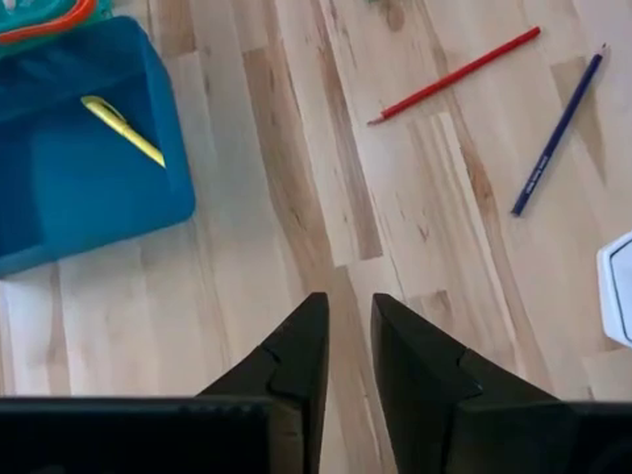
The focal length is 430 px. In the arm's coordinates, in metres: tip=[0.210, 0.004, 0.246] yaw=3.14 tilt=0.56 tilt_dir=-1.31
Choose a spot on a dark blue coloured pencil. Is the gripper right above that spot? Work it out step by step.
Dark blue coloured pencil: at (579, 92)
Spot straight below the gripper: (382, 320)
Offset right in the picture ~ 0.180 m
Offset up in the picture ~ 0.195 m
Picture right, in the arm's axes = (cos(yaw), sin(yaw)) = (cos(3.14), sin(3.14)) = (-1.000, 0.002)
Picture up, in the arm's axes = (-sin(yaw), cos(yaw)) = (-0.002, -1.000)
Move = offset right * picture right + offset up * picture up = 0.180 * (-1.000, 0.002) + 0.195 * (-0.002, -1.000) = (-0.180, -0.195) m
Target = tip + move = (0.210, 0.004) + (-0.180, -0.195) = (0.030, -0.191) m
Distance to move = sqrt((-0.180)**2 + (-0.195)**2) = 0.265 m
Lined up (within 0.02 m)? 0.265 >= 0.02, so no
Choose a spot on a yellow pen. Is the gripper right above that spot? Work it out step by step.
Yellow pen: at (96, 104)
Spot straight below the gripper: (382, 320)
Offset right in the picture ~ -0.277 m
Offset up in the picture ~ 0.217 m
Picture right, in the arm's axes = (cos(yaw), sin(yaw)) = (cos(3.14), sin(3.14)) = (-1.000, 0.002)
Picture up, in the arm's axes = (-sin(yaw), cos(yaw)) = (-0.002, -1.000)
Move = offset right * picture right + offset up * picture up = -0.277 * (-1.000, 0.002) + 0.217 * (-0.002, -1.000) = (0.277, -0.218) m
Target = tip + move = (0.210, 0.004) + (0.277, -0.218) = (0.487, -0.214) m
Distance to move = sqrt(0.277**2 + (-0.218)**2) = 0.352 m
Lined up (within 0.02 m)? 0.352 >= 0.02, so no
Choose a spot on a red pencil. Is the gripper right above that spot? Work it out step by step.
Red pencil: at (529, 34)
Spot straight below the gripper: (382, 320)
Offset right in the picture ~ 0.144 m
Offset up in the picture ~ 0.256 m
Picture right, in the arm's axes = (cos(yaw), sin(yaw)) = (cos(3.14), sin(3.14)) = (-1.000, 0.002)
Picture up, in the arm's axes = (-sin(yaw), cos(yaw)) = (-0.002, -1.000)
Move = offset right * picture right + offset up * picture up = 0.144 * (-1.000, 0.002) + 0.256 * (-0.002, -1.000) = (-0.145, -0.256) m
Target = tip + move = (0.210, 0.004) + (-0.145, -0.256) = (0.065, -0.252) m
Distance to move = sqrt((-0.145)**2 + (-0.256)**2) = 0.294 m
Lined up (within 0.02 m)? 0.294 >= 0.02, so no
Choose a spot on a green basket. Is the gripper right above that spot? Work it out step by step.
Green basket: at (5, 25)
Spot straight below the gripper: (382, 320)
Offset right in the picture ~ -0.297 m
Offset up in the picture ~ 0.242 m
Picture right, in the arm's axes = (cos(yaw), sin(yaw)) = (cos(3.14), sin(3.14)) = (-1.000, 0.002)
Picture up, in the arm's axes = (-sin(yaw), cos(yaw)) = (-0.002, -1.000)
Move = offset right * picture right + offset up * picture up = -0.297 * (-1.000, 0.002) + 0.242 * (-0.002, -1.000) = (0.297, -0.243) m
Target = tip + move = (0.210, 0.004) + (0.297, -0.243) = (0.507, -0.239) m
Distance to move = sqrt(0.297**2 + (-0.243)**2) = 0.384 m
Lined up (within 0.02 m)? 0.384 >= 0.02, so no
